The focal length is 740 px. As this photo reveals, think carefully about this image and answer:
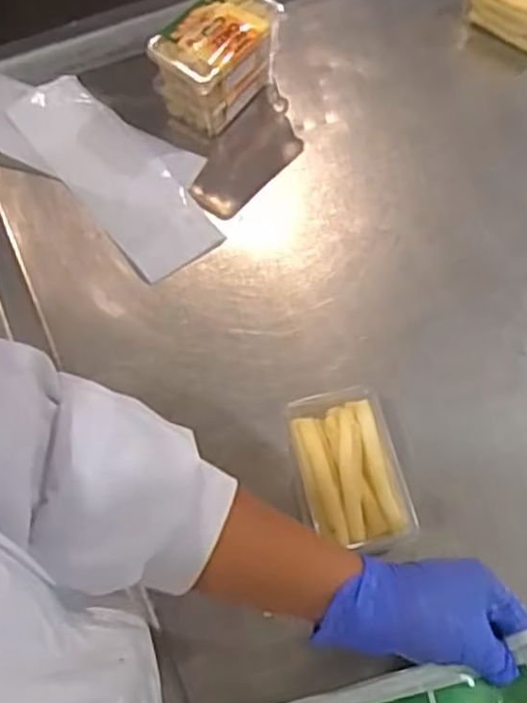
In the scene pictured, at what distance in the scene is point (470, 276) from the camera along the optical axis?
631mm

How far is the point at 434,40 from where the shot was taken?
771 mm

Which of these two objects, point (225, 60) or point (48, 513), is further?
point (225, 60)

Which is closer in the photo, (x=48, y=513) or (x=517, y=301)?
(x=48, y=513)

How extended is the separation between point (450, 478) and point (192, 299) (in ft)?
0.864

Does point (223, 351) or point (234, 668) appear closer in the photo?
point (234, 668)

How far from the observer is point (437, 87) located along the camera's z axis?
0.756 metres

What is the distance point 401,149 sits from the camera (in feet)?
2.336

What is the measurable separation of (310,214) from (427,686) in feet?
1.324

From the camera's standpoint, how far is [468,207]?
678 mm

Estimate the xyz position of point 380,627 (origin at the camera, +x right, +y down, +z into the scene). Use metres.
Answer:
(0.068, 0.156, 0.414)

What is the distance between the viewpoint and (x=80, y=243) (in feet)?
2.253

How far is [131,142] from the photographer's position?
717mm

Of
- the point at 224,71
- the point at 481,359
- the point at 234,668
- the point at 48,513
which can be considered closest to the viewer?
the point at 48,513

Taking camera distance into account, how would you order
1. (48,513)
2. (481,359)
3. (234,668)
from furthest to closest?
1. (481,359)
2. (234,668)
3. (48,513)

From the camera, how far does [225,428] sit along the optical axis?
0.581m

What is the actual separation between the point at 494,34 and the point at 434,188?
20.3 cm

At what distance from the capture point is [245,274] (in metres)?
0.652

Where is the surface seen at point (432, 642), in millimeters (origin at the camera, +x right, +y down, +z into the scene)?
(98, 167, 419)

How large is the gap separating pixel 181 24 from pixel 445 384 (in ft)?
1.287

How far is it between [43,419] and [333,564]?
17.7cm

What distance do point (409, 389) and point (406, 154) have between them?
0.255m

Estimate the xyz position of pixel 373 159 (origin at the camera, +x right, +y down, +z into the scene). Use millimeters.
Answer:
(108, -185, 705)
